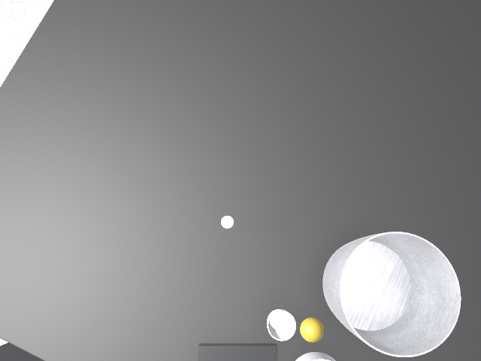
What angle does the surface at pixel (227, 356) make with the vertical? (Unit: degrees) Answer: 90
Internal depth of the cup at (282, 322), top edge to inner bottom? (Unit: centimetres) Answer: 5.1
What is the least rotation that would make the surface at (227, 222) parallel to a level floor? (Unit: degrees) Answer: 0
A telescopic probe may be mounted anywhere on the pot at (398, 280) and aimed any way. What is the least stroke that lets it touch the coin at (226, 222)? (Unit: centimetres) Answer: 18.3
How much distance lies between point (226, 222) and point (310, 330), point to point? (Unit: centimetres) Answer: 23.3
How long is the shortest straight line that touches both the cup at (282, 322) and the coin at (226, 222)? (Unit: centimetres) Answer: 16.3
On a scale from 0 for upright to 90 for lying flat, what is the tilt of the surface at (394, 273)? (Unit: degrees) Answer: 90
